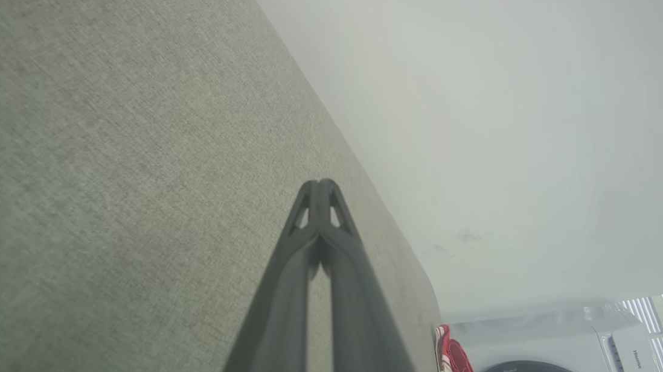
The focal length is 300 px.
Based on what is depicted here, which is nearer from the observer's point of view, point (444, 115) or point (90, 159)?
point (90, 159)

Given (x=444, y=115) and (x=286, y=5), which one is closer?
(x=286, y=5)

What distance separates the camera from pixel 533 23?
0.50 meters

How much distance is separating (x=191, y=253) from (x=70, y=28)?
0.448ft

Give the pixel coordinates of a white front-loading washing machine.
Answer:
(552, 346)

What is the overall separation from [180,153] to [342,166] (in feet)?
0.74

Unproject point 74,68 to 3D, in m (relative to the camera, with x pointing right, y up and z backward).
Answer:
(-0.130, 0.059, -0.141)

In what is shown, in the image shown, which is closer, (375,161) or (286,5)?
(286,5)

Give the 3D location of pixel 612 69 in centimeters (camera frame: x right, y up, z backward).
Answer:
(54.2, 22.4, -52.4)

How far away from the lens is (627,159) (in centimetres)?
63.7

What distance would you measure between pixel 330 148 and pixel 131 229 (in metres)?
0.25

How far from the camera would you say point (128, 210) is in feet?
0.49

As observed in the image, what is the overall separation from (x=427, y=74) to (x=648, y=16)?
382mm

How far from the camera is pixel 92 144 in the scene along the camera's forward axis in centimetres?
14.2

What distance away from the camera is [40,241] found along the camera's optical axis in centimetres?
11.9

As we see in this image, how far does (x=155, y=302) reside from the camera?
15.2cm

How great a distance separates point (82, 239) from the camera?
0.430 ft

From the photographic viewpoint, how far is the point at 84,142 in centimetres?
13.9
